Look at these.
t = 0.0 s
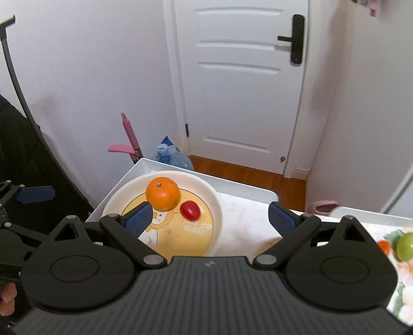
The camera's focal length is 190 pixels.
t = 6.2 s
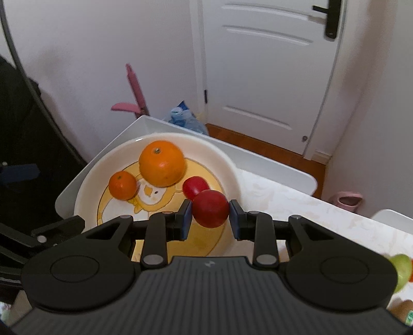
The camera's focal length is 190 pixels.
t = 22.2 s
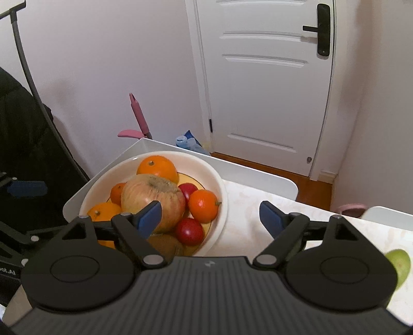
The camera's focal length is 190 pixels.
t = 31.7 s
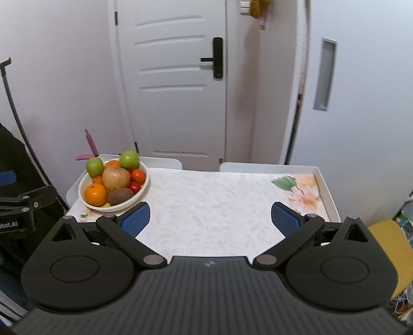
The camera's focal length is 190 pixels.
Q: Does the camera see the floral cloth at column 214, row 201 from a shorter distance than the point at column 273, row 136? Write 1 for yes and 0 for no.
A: 1
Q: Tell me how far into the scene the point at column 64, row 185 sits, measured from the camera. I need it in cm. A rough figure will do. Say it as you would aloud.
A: Eighty-five centimetres
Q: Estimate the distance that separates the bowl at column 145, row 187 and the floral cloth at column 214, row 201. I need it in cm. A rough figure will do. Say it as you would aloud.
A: Seventeen centimetres
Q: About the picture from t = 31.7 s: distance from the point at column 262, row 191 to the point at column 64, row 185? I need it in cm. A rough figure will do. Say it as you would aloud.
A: One hundred one centimetres
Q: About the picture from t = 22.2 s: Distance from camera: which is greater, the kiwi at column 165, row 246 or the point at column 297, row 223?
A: The kiwi at column 165, row 246
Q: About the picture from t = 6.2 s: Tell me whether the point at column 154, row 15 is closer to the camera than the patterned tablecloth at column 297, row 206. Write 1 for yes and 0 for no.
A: 0
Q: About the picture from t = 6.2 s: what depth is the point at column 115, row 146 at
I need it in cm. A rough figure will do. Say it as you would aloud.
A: Twenty-six centimetres
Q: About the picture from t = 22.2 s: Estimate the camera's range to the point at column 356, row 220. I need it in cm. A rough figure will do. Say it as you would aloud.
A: Twenty centimetres
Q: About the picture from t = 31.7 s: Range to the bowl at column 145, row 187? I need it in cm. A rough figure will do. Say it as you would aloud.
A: Forty-four centimetres
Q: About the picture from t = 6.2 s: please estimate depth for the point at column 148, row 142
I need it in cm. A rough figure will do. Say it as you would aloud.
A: Twenty-six centimetres
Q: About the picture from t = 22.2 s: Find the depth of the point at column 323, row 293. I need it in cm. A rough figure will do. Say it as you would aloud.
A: Four centimetres
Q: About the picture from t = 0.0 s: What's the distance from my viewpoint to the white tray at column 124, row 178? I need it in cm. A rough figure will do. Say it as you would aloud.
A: Thirty-four centimetres
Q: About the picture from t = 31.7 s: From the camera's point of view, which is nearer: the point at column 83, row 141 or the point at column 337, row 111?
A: The point at column 337, row 111
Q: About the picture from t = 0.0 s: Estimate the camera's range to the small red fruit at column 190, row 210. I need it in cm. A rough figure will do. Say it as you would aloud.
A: Thirty centimetres
